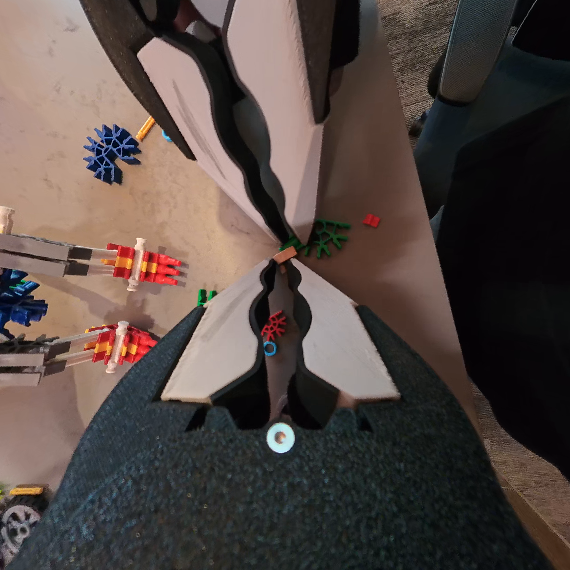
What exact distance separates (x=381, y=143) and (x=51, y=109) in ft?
0.76

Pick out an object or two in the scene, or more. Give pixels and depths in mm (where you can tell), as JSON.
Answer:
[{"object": "small tan clip", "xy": [286, 254]}, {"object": "beige table", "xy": [77, 77], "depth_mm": 168}, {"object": "blue snowflake connector", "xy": [111, 152], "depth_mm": 163}, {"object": "grey wheel", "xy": [15, 524], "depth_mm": 179}, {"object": "orange rod", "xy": [145, 128], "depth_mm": 160}]

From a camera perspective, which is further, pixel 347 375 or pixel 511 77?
pixel 511 77

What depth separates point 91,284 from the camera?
17.2 cm

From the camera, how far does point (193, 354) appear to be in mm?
75

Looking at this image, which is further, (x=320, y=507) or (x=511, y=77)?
(x=511, y=77)

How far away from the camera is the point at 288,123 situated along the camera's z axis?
0.09m

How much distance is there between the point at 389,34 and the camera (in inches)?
41.02

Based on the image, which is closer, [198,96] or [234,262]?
[198,96]

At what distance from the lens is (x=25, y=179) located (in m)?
0.18

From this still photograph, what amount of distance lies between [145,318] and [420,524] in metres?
0.18

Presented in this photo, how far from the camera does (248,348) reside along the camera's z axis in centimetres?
7.7

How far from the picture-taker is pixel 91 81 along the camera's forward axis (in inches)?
6.58

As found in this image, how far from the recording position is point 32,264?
104 mm

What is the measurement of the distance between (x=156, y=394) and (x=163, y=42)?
0.394ft

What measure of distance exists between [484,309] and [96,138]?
288 millimetres

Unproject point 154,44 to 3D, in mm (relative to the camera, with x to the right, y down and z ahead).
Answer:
(-48, -89, 88)

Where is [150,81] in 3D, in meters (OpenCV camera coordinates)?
(-0.056, -0.084, 0.099)
